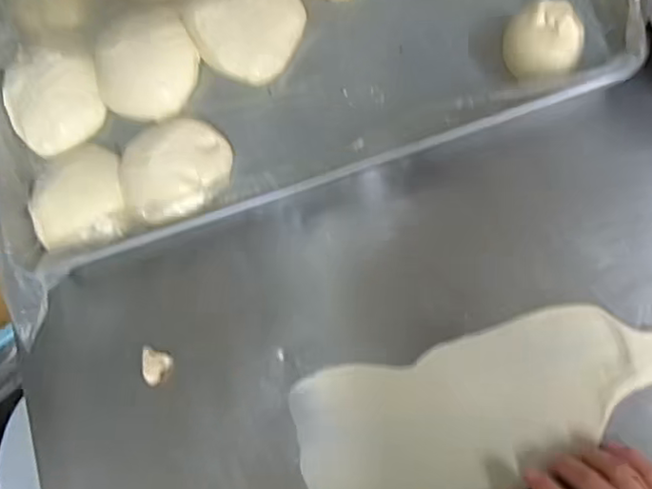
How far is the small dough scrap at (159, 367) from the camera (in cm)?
56.1
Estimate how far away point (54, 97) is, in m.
0.57
